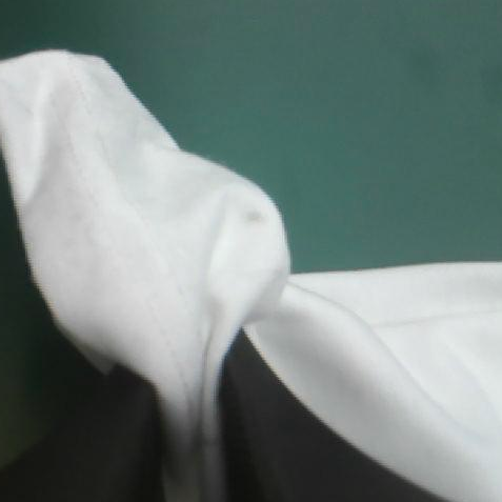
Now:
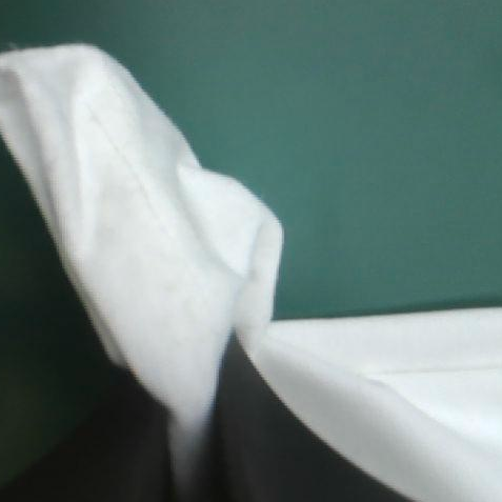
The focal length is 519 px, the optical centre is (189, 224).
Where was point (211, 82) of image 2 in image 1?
[186, 88]
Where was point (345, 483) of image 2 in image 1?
on the gripper
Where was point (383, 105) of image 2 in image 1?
[326, 104]
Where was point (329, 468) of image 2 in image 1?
on the gripper
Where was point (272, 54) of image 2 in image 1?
[234, 66]
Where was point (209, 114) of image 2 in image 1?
[186, 112]
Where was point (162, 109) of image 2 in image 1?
[148, 109]
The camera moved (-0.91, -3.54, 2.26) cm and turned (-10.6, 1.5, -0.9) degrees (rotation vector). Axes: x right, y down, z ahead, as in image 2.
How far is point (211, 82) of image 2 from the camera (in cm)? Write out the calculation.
In image 1: (186, 88)
Lens distortion: small
With the camera's turn undone = (186, 88) rotated by (10.6, -1.5, 0.9) degrees = (175, -21)
Disparity in y = -21 − 82 = -103 px
Pixels from centre = -21 − 224 = -245 px
Depth = (focal length × move down − pixels from centre × move ahead) ÷ disparity = (519 × (-3.54) − (-245) × 2.26) ÷ (-103) = (-1837.26 − (-553.7)) ÷ (-103) = -1283.56 ÷ (-103) = 12.5 cm
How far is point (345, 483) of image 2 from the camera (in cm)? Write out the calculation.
In image 1: it moves with the camera, so can't triangulate
Depth by eye ≈ 6.2 cm
